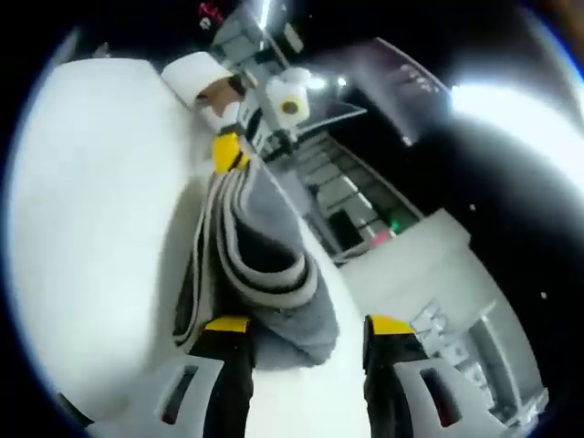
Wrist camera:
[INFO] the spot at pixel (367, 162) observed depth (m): 4.64
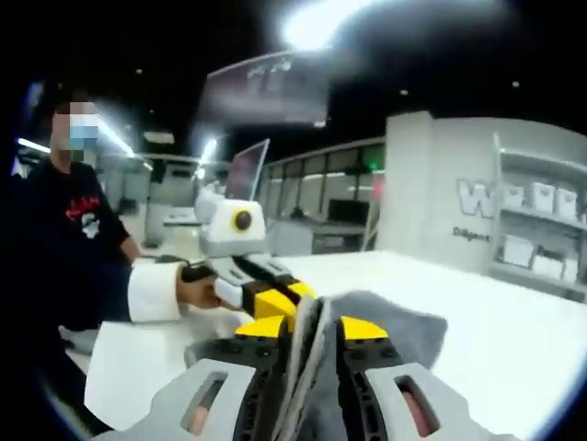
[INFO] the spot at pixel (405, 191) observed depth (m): 2.24
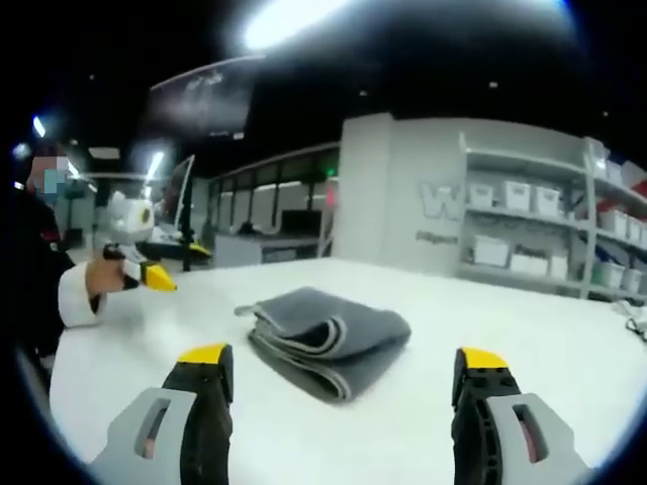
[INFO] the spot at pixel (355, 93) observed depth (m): 2.28
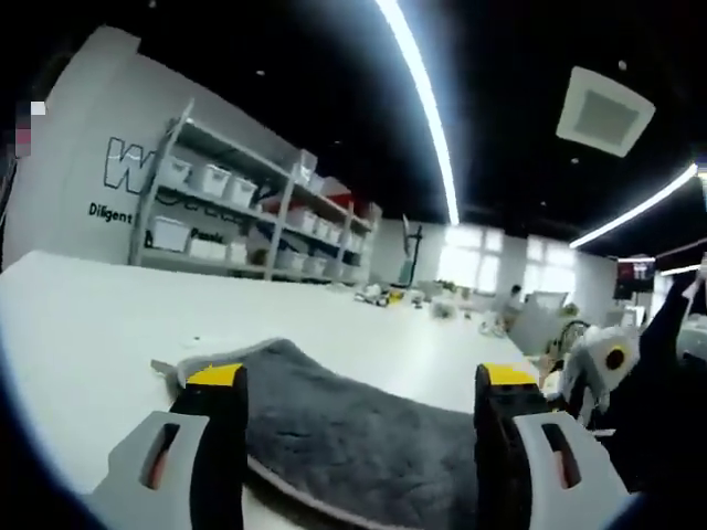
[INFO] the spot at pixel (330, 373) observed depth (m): 0.26
